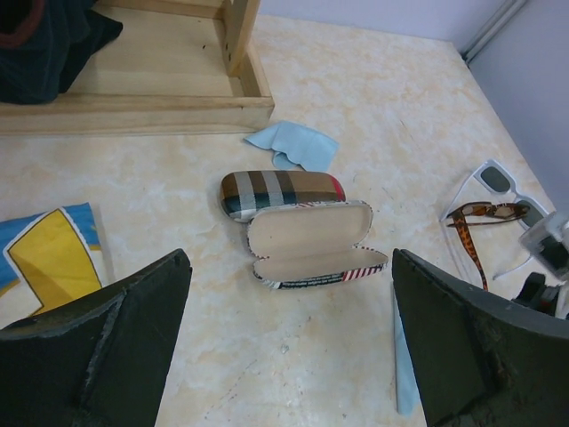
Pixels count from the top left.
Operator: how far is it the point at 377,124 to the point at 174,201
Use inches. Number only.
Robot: 14.1
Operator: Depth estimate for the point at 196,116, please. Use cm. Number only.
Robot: 41.5
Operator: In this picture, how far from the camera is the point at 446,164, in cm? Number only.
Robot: 59.1
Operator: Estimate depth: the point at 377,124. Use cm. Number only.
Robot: 57.6
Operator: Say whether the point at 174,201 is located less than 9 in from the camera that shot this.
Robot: No
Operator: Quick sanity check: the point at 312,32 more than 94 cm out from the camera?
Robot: No
